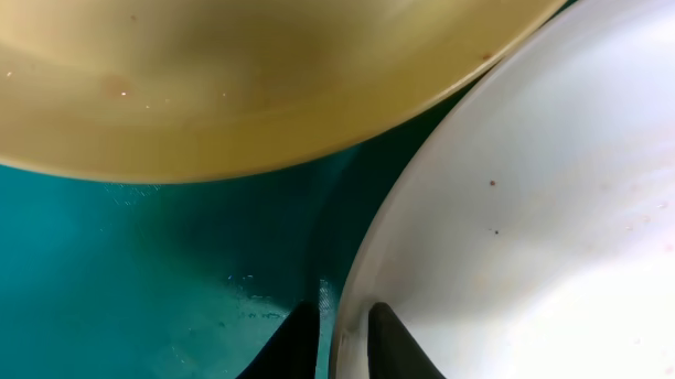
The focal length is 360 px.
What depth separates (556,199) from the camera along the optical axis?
0.306 feet

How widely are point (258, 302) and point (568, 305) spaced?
0.089m

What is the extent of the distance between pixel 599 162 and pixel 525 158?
20mm

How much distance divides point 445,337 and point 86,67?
0.112m

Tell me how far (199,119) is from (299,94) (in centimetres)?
2.3

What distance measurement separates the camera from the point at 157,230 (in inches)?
3.63

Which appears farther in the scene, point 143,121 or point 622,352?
point 622,352

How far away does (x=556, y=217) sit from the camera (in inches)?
3.73

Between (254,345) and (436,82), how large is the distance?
0.282ft

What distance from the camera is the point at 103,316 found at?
99 mm

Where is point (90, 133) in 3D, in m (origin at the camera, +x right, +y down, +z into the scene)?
(-0.049, -0.011, 0.072)

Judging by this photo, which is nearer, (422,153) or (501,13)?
(501,13)

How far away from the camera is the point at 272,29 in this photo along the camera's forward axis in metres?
0.078

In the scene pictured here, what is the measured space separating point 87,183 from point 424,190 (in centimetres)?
8.3

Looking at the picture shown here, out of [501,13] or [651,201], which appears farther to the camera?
[651,201]

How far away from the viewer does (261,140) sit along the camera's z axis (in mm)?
72

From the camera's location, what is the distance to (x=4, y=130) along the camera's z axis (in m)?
0.067

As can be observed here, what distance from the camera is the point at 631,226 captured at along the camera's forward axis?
96 millimetres

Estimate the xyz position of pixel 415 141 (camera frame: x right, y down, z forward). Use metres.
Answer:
(0.019, -0.012, 0.087)

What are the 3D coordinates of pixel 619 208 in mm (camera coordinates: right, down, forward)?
(77, 5, 95)

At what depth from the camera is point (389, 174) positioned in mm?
90
